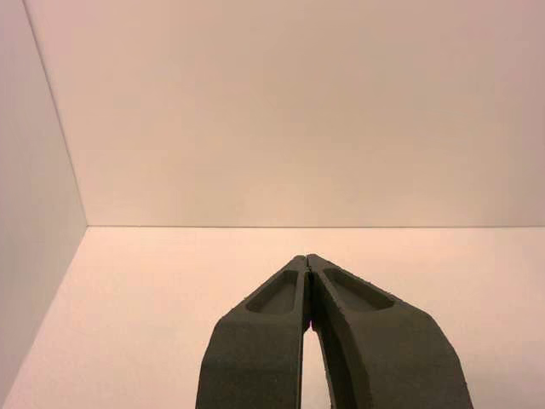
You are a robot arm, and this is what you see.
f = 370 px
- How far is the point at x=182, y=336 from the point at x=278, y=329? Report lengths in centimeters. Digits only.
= 48.7
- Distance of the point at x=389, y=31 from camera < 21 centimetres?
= no
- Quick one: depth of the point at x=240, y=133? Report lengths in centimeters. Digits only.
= 59.3
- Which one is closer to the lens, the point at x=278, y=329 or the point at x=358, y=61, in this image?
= point at x=278, y=329
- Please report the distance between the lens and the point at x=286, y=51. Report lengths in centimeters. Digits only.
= 52.4
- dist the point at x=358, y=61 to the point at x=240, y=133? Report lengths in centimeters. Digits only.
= 20.9
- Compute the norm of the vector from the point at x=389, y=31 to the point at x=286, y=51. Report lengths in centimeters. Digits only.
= 14.8
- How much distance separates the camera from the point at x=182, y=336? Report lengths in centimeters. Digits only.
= 52.4
